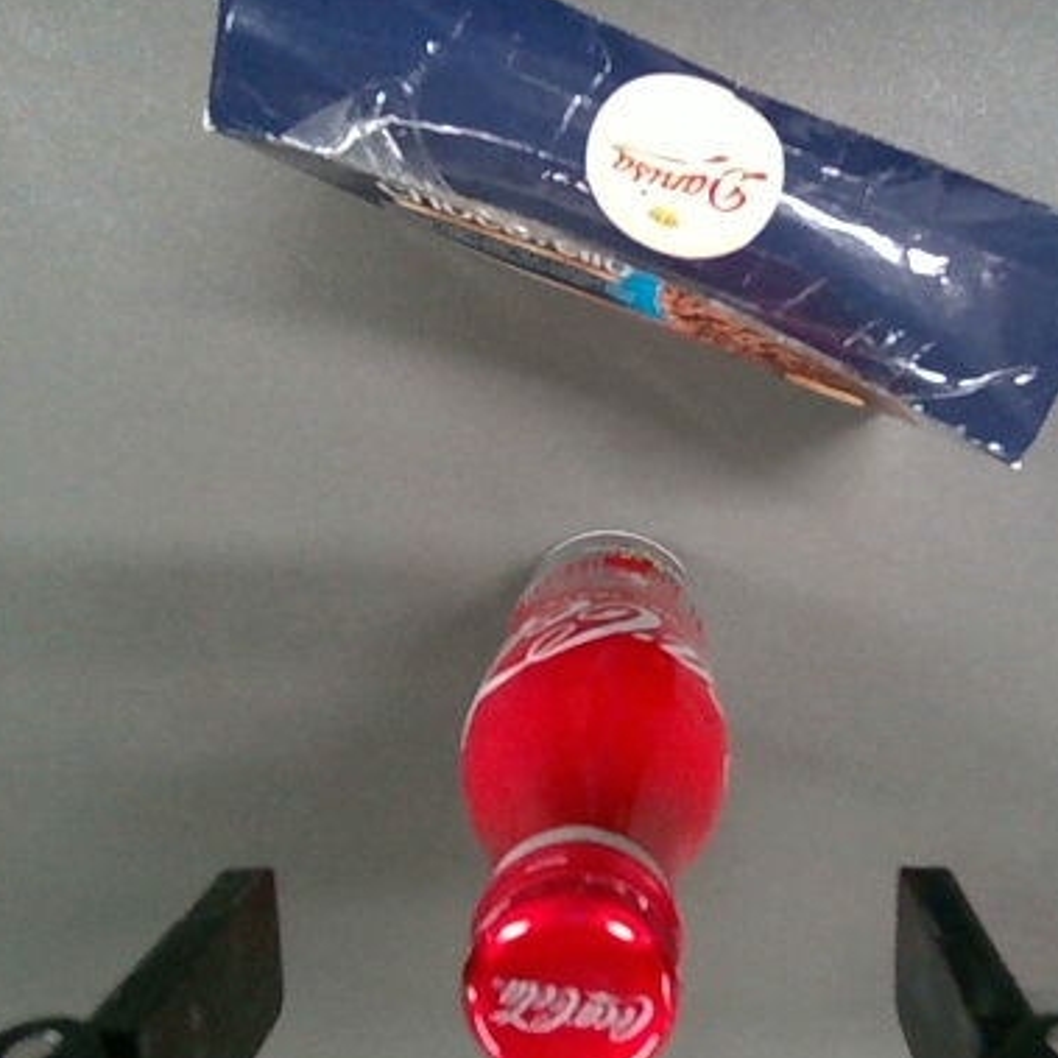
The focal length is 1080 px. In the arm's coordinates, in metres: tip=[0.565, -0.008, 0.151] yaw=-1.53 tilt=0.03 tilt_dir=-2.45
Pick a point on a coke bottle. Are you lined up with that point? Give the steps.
Coke bottle: at (584, 813)
Spot straight below the gripper: (576, 889)
Error right in the picture: about 0.000 m
Error up in the picture: about 0.007 m
Picture right, in the arm's axes = (cos(yaw), sin(yaw)) = (cos(-1.53), sin(-1.53)) = (0.041, -0.999)
Picture up, in the arm's axes = (-sin(yaw), cos(yaw)) = (0.999, 0.041)
Move = error right * picture right + error up * picture up = 0.000 * (0.041, -0.999) + 0.007 * (0.999, 0.041) = (0.007, 0.000) m
New position = tip + move = (0.565, -0.008) + (0.007, 0.000) = (0.572, -0.008) m
Distance to move = sqrt(0.007^2 + 0.000^2) = 0.007 m
Lined up (within 0.02 m)? 0.007 < 0.02, so yes
